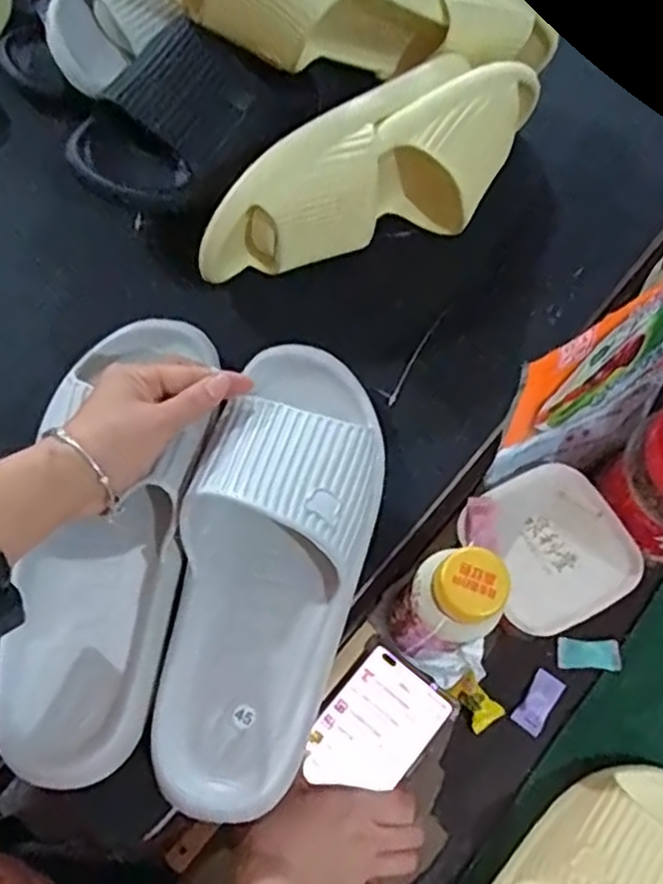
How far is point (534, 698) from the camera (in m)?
0.53
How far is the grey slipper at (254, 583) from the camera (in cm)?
42.8
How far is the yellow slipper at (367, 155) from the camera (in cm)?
51.7
